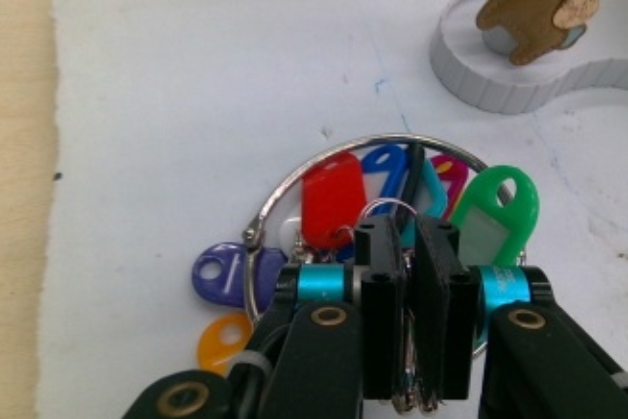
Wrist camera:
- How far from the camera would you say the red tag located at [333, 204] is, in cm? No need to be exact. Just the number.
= 13
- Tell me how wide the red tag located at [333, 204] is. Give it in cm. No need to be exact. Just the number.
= 2
